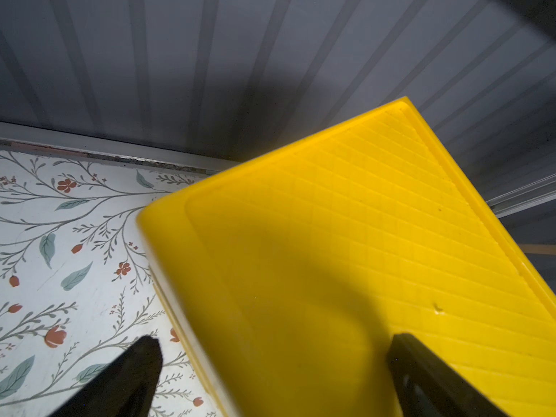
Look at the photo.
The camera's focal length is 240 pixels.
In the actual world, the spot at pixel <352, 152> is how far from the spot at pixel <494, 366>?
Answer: About 11.7 cm apart.
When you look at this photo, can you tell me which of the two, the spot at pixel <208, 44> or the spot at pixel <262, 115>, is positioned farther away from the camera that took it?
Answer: The spot at pixel <262, 115> sits farther back.
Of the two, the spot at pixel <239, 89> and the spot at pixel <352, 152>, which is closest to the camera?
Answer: The spot at pixel <352, 152>.
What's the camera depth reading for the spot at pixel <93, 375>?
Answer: Depth: 21.7 cm.
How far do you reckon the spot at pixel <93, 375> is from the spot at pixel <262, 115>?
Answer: Around 31.2 cm.
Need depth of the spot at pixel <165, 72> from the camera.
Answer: It's roughly 25.0 cm from the lens.
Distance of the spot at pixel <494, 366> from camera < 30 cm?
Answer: yep
